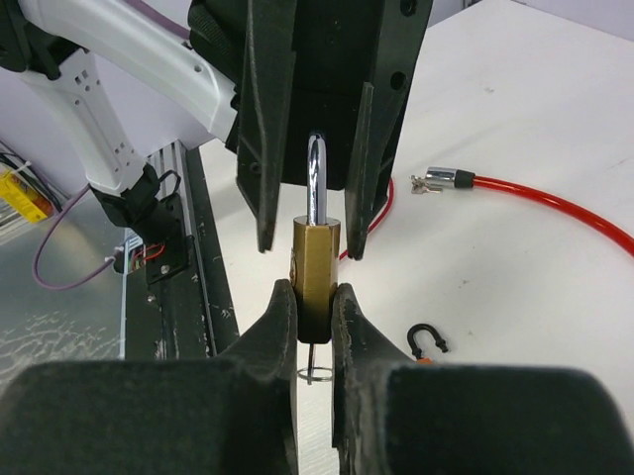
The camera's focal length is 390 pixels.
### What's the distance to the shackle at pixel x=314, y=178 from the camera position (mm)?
134 millimetres

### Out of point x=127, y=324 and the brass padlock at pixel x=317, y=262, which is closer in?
the brass padlock at pixel x=317, y=262

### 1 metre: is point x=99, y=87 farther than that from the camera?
no

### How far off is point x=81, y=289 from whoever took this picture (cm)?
64.0 centimetres

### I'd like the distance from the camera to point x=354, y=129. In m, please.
0.197 metres

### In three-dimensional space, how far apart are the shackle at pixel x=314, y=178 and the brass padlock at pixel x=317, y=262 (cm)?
2.9 centimetres

